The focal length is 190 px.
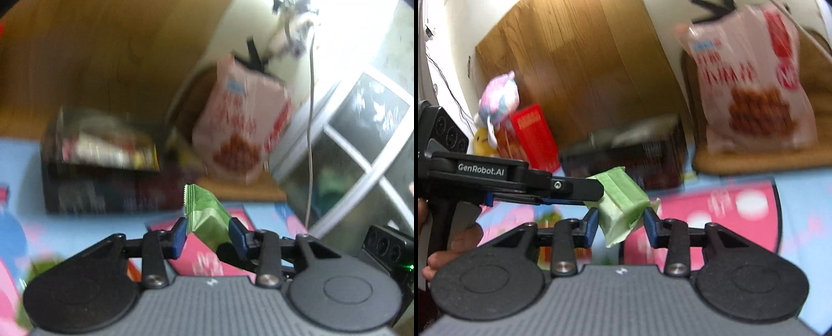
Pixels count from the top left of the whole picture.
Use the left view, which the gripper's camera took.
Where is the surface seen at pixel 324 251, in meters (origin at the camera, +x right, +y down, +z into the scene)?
(0.055, 0.036, 0.078)

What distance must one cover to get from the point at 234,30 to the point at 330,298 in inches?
15.95

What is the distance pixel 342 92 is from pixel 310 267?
63.4 centimetres

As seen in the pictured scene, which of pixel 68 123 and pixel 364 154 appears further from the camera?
pixel 364 154

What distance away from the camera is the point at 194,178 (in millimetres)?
242

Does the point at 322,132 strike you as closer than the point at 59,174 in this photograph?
No

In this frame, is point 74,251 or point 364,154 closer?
point 74,251

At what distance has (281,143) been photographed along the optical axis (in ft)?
1.994

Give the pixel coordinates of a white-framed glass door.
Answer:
(362,135)

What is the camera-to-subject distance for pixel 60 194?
0.151 meters

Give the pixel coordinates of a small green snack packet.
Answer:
(207, 216)

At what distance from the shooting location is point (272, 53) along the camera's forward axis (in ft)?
1.128

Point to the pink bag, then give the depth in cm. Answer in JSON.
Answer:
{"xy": [240, 119], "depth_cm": 34.4}

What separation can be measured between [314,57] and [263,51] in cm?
20.6

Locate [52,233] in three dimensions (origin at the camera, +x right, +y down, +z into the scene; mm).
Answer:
(-171, 59, 147)

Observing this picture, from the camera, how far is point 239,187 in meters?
0.414

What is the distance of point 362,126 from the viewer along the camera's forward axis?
43.0cm

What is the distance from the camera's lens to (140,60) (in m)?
0.248

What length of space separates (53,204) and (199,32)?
1.032 feet

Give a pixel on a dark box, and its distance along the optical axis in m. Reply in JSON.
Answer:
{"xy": [103, 185], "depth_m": 0.175}

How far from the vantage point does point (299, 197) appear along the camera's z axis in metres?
0.598
